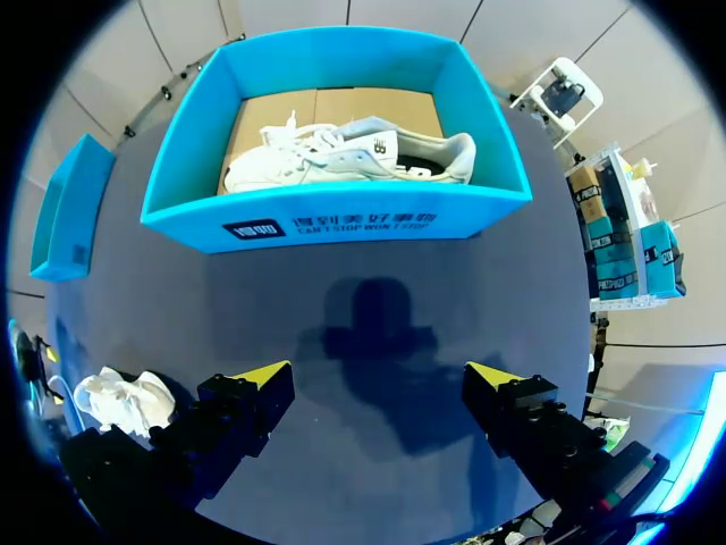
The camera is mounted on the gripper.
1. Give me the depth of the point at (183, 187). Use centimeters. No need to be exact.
19 cm
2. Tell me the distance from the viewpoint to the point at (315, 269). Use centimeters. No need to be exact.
29 cm
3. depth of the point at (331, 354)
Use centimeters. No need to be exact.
28 cm
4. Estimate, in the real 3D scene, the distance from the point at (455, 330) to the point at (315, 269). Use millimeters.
198 mm
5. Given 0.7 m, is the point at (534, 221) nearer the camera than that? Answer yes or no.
Yes
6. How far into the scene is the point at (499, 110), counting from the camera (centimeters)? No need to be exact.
20 cm
